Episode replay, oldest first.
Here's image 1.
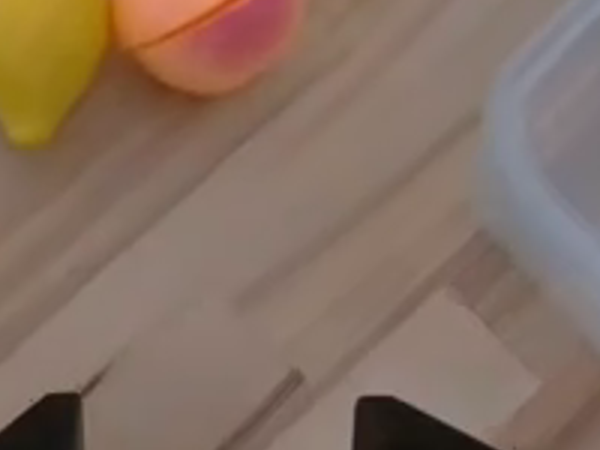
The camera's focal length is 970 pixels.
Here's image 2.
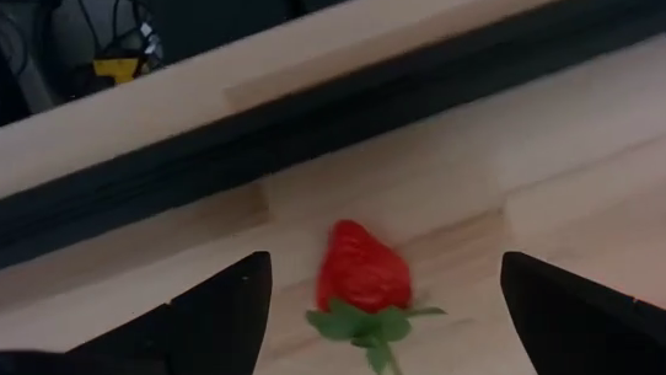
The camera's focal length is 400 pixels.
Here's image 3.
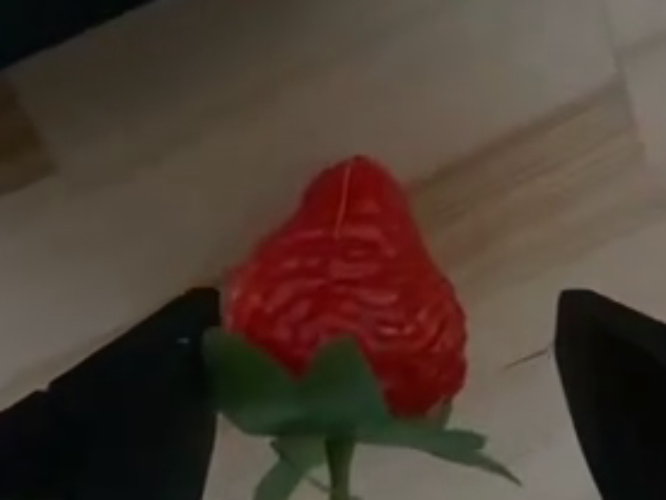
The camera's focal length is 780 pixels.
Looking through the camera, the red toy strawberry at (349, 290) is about 88 mm away.
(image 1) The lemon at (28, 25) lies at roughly 250 mm from the camera.
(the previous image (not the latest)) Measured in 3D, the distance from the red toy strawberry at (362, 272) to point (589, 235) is 87 mm.
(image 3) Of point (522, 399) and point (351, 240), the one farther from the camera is point (522, 399).
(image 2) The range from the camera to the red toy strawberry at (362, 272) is 115 mm.
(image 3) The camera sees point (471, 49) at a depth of 106 mm.
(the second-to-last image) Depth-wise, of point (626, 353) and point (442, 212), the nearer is point (626, 353).
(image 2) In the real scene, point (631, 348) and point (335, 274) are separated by 75 mm, point to point.
